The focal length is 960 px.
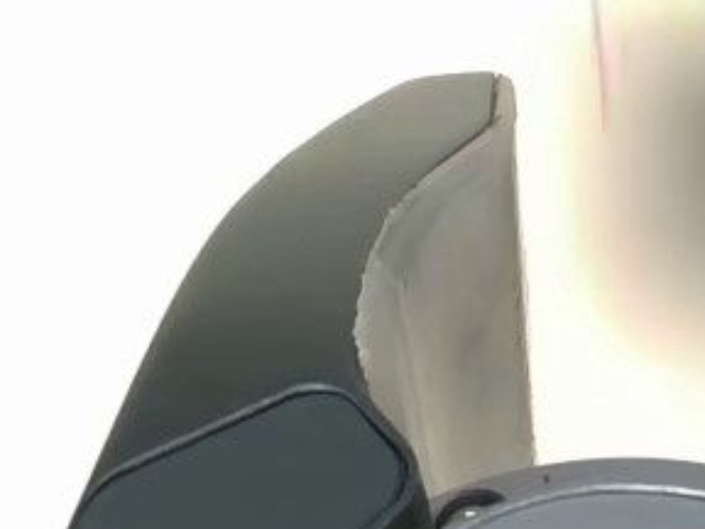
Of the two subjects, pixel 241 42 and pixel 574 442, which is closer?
pixel 241 42

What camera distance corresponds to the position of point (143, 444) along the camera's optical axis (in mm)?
77

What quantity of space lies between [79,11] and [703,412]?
9.14 inches

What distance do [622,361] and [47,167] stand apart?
19.2 centimetres

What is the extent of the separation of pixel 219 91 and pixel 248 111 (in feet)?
0.034

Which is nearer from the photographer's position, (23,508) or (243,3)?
(243,3)

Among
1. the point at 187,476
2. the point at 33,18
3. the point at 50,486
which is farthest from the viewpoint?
the point at 50,486

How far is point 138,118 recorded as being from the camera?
0.989 feet

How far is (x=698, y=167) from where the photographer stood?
0.901ft

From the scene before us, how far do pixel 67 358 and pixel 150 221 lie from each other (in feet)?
0.203

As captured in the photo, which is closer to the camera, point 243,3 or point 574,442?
point 243,3

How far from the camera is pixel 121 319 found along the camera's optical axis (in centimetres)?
33.3

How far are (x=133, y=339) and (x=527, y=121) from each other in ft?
0.494

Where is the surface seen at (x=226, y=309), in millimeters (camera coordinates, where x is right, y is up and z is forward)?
(-11, -4, 86)

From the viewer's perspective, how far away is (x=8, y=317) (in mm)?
342

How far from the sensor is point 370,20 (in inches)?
10.82

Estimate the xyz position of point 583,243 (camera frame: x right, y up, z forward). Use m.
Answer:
(0.072, 0.006, 0.291)

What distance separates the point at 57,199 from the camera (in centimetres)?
31.8

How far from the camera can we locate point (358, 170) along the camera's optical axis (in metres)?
0.097

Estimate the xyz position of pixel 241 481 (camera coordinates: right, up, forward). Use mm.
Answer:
(-8, -15, 72)

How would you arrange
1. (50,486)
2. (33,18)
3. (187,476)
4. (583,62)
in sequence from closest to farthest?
(187,476) → (583,62) → (33,18) → (50,486)

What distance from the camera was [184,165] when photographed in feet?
1.000

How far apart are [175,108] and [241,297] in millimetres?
221
